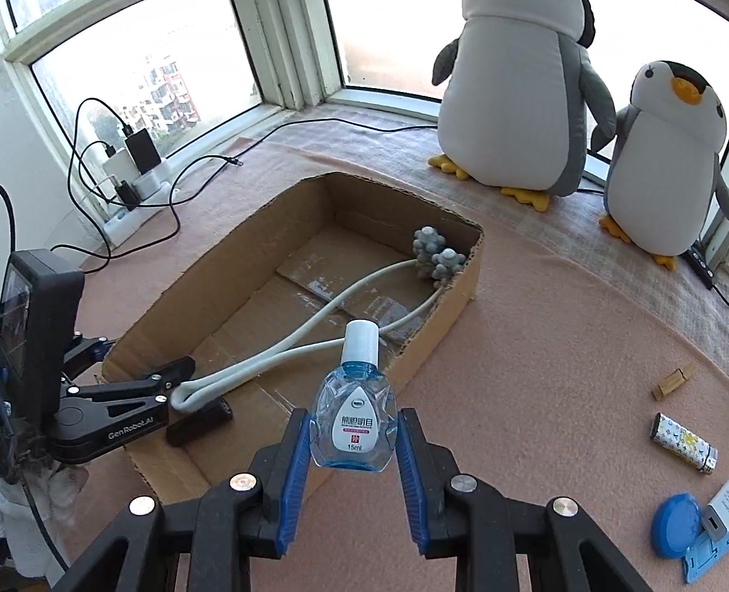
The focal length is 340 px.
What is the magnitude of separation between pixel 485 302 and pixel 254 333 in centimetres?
19.0

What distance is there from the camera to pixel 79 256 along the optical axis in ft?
1.23

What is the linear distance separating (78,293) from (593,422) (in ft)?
1.07

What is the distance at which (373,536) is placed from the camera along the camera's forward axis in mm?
167

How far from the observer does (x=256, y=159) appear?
0.47 metres

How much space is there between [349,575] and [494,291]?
236 millimetres

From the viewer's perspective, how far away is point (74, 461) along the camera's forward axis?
0.12 m

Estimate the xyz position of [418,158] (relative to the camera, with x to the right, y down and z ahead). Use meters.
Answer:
(0.070, -0.179, 0.413)

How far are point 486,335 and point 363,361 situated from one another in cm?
15.7

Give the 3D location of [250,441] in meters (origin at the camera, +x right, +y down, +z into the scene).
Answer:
(-0.078, 0.099, 0.209)

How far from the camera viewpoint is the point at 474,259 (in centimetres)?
21.0

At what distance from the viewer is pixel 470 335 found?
0.25m

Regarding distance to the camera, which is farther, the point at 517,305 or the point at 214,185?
the point at 214,185

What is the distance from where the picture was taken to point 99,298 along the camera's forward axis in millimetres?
341

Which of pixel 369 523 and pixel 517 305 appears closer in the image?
pixel 369 523

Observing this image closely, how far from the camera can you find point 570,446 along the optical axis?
0.599ft

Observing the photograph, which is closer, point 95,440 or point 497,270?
point 95,440
